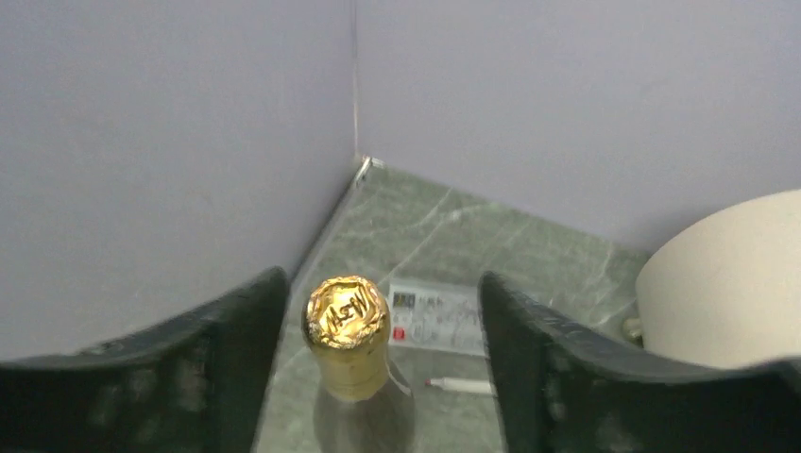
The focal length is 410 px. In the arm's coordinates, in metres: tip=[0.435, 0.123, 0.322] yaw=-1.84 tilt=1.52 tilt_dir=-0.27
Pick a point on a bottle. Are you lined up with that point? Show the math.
Bottle: pixel (334, 321)
Going straight down, the gripper lands at: (380, 432)
Error right in the picture ≈ -0.015 m
Error up in the picture ≈ -0.021 m (as if seen from straight overhead; perspective puts the point's pixel above the landing spot)
Picture right, in the arm's axes = (cos(yaw), sin(yaw)) = (cos(-1.84), sin(-1.84)) = (-0.266, -0.964)
Picture up, in the arm's axes = (-sin(yaw), cos(yaw)) = (0.964, -0.266)
Move = error right × picture right + error up × picture up = -0.015 × (-0.266, -0.964) + (-0.021) × (0.964, -0.266) = (-0.016, 0.020) m
Goal = tip + move = (0.435, 0.123) + (-0.016, 0.020) = (0.419, 0.143) m
Length of the move = √((-0.016)² + 0.020²) = 0.026 m
Lined up (within 0.02 m)? 0.026 ≥ 0.02, so no
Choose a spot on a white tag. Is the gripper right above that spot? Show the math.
White tag: pixel (432, 307)
Going straight down, the gripper lands at: (380, 432)
Error right in the picture ≈ 0.055 m
Error up in the picture ≈ 0.133 m
Picture right, in the arm's axes = (cos(yaw), sin(yaw)) = (cos(-1.84), sin(-1.84)) = (-0.266, -0.964)
Picture up, in the arm's axes = (-sin(yaw), cos(yaw)) = (0.964, -0.266)
Move = error right × picture right + error up × picture up = 0.055 × (-0.266, -0.964) + 0.133 × (0.964, -0.266) = (0.114, -0.088) m
Goal = tip + move = (0.435, 0.123) + (0.114, -0.088) = (0.549, 0.035) m
Length of the move = √(0.114² + (-0.088)²) = 0.144 m
Lined up (within 0.02 m)? 0.144 ≥ 0.02, so no
